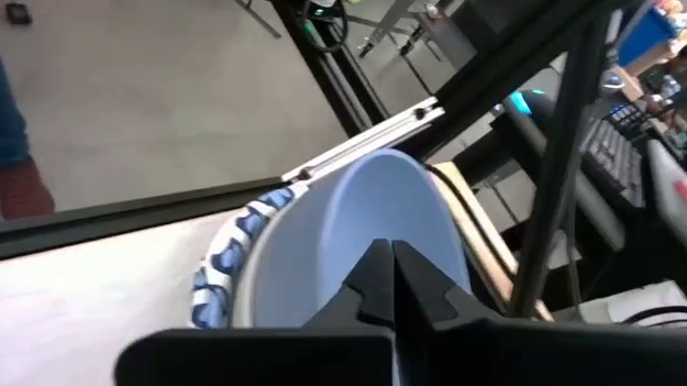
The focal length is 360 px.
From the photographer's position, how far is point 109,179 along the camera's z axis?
0.994 meters

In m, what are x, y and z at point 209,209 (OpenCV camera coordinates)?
(-0.096, 0.012, 0.255)

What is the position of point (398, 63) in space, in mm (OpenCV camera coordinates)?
(365, -860, 2341)

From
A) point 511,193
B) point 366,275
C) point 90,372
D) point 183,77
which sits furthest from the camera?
point 511,193

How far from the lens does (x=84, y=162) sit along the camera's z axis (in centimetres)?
97.5

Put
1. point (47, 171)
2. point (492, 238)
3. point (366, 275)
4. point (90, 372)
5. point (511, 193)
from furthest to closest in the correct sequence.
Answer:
point (511, 193)
point (47, 171)
point (492, 238)
point (90, 372)
point (366, 275)

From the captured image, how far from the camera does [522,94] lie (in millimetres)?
617

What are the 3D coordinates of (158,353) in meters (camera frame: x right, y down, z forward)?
(-0.018, 0.016, 0.034)

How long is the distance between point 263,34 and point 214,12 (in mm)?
243

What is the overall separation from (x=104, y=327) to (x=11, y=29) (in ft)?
4.335

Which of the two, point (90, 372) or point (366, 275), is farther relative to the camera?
point (90, 372)

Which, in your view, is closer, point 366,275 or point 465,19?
point 366,275

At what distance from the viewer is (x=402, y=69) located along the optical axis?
2327 mm

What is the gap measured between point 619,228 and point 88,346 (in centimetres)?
72.0

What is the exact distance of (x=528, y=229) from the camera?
0.908ft

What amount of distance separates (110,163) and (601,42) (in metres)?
1.152

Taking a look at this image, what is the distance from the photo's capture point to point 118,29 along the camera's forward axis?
4.173 feet

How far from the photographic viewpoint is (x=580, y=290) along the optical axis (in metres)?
0.622

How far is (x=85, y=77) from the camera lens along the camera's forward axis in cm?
110.3

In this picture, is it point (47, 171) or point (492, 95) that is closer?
point (492, 95)

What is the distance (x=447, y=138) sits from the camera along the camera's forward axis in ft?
1.044

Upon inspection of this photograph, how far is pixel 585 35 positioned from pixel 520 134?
15.32 inches
